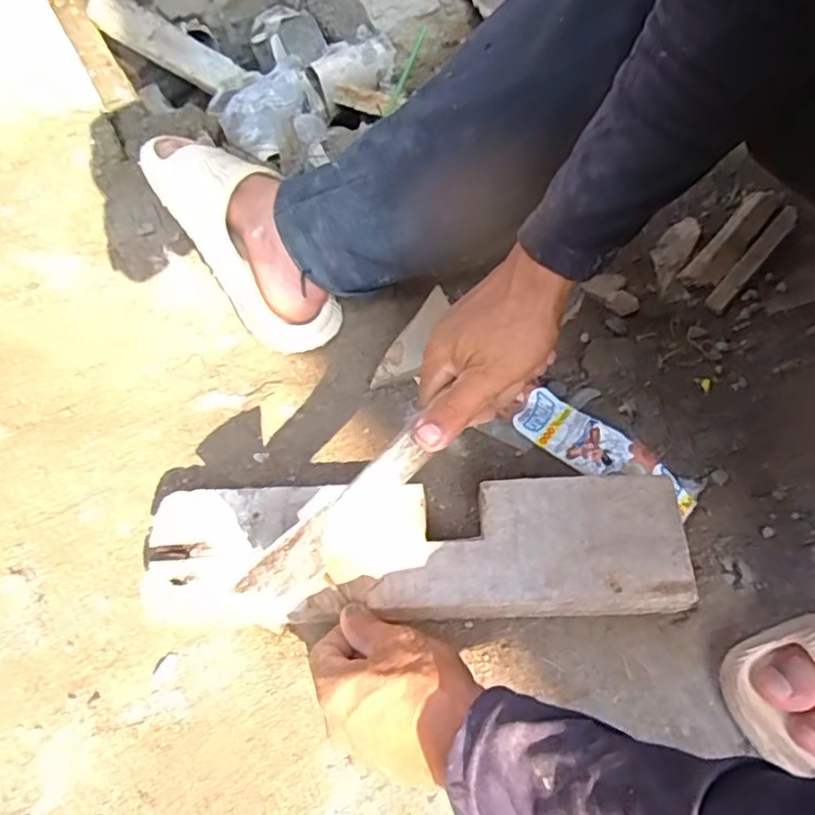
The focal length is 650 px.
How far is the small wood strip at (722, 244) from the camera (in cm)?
63.6
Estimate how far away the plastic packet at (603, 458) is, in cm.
56.3
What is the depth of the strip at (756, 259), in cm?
62.4
